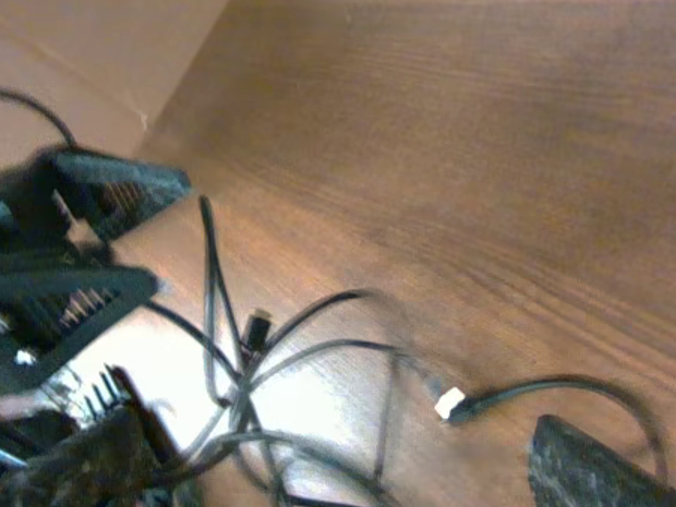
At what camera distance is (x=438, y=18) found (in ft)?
1.793

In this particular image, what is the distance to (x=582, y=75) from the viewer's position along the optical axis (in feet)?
1.326

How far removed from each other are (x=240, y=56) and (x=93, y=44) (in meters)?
0.258

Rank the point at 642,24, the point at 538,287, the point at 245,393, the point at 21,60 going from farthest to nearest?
1. the point at 21,60
2. the point at 245,393
3. the point at 642,24
4. the point at 538,287

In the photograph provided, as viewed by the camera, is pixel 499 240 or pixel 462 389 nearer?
pixel 462 389

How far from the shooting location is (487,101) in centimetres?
45.6

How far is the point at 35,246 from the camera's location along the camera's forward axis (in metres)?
0.260

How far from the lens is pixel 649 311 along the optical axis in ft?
1.006

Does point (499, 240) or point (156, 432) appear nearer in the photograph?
point (499, 240)

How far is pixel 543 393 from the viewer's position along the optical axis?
327 millimetres

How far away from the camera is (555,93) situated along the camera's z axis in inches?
16.27

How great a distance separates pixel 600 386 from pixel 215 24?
92.6 cm

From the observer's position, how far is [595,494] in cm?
7.1

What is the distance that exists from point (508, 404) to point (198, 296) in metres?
0.416

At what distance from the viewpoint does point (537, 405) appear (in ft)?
1.070

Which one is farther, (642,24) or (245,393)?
(245,393)

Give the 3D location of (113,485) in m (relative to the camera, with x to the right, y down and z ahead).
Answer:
(-0.038, 0.039, 0.082)

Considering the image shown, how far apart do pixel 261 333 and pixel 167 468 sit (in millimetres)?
188

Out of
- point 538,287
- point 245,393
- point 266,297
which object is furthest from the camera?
point 266,297

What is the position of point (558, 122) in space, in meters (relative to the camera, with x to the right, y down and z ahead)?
(0.182, -0.109, 0.401)

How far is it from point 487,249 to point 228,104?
542mm

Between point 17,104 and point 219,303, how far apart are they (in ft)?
1.757

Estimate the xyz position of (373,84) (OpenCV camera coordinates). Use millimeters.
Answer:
(42, -197, 570)
